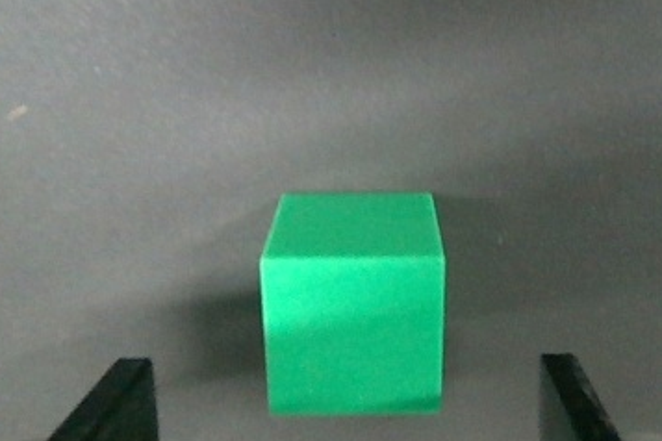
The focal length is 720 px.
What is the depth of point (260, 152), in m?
0.162
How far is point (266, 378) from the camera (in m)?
0.177
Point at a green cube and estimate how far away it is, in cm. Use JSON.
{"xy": [355, 304], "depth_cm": 13.6}
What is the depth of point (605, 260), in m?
0.171
